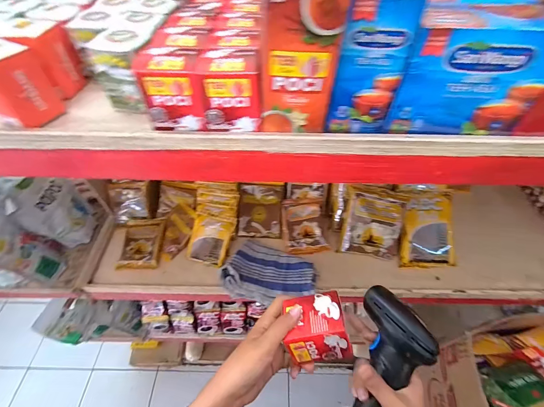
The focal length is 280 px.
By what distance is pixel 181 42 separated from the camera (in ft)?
0.961

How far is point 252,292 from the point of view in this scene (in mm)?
586

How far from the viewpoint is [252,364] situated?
0.302 meters

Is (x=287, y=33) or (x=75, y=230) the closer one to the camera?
(x=287, y=33)

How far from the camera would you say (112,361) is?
1335mm

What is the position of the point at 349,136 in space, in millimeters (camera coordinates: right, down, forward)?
(82, -71, 293)

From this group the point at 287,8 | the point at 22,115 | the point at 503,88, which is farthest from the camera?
the point at 22,115

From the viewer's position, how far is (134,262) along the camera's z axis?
0.635 metres

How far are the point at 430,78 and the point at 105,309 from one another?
953mm

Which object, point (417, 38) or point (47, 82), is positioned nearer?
point (417, 38)

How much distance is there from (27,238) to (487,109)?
0.822 m

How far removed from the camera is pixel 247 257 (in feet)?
2.127

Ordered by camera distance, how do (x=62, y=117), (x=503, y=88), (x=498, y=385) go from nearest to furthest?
(x=503, y=88), (x=62, y=117), (x=498, y=385)

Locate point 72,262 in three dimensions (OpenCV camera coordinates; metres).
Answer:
(-0.468, 0.139, 0.659)

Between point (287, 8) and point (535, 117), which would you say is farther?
point (535, 117)

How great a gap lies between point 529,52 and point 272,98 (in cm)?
21.5

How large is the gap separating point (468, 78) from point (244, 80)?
20.1 centimetres

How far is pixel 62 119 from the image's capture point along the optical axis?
32.3cm

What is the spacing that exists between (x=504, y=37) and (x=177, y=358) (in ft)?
4.947

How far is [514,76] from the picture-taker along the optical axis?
9.57 inches

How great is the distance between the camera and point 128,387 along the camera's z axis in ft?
4.233

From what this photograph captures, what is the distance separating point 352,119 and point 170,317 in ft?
2.669

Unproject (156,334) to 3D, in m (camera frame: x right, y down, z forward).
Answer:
(-0.370, 0.419, 0.894)
